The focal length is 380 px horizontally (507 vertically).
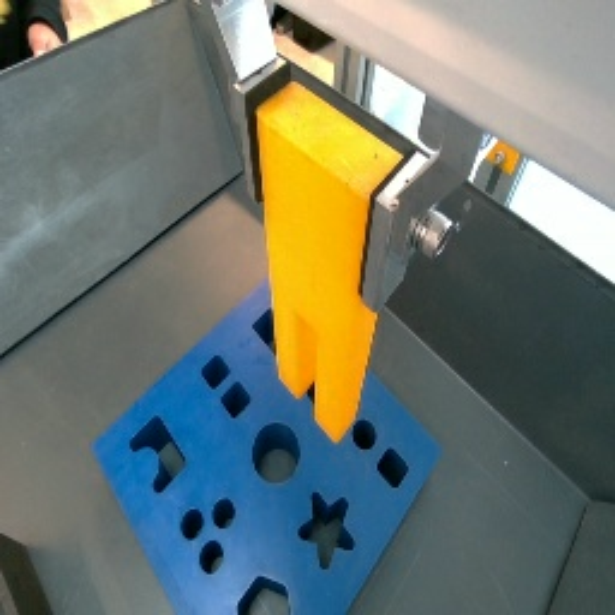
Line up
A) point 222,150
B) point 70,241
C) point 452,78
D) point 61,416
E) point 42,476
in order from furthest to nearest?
point 222,150 > point 70,241 > point 61,416 > point 42,476 > point 452,78

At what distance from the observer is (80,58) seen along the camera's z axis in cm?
47.4

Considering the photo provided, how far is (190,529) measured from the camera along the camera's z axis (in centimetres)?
32.8

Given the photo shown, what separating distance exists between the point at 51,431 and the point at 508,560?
0.46 meters

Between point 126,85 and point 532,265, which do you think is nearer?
point 532,265

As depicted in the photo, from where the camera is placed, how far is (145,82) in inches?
20.24

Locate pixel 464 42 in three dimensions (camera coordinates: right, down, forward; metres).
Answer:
(0.030, -0.036, 0.068)

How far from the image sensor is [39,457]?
37.8cm

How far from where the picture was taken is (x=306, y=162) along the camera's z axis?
0.399 feet

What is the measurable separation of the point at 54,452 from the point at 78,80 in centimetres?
34.3

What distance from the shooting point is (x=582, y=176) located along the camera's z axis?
0.205ft

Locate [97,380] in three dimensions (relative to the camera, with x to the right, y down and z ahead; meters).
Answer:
(-0.228, 0.062, 0.418)

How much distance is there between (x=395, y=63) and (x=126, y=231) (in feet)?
1.60

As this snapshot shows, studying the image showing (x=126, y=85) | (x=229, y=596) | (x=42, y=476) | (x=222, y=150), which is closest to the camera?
(x=229, y=596)

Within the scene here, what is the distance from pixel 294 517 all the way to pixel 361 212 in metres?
0.25

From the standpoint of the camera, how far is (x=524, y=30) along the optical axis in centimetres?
6.0

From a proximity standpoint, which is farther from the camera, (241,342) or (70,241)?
(70,241)

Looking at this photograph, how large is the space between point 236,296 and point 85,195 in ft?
0.71

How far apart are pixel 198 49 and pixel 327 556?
53.5cm

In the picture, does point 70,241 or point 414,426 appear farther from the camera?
point 70,241

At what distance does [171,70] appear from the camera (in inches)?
20.99

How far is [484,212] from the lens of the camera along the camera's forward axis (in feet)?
1.16

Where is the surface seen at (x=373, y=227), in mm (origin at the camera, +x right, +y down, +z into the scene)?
(22, -18, 111)
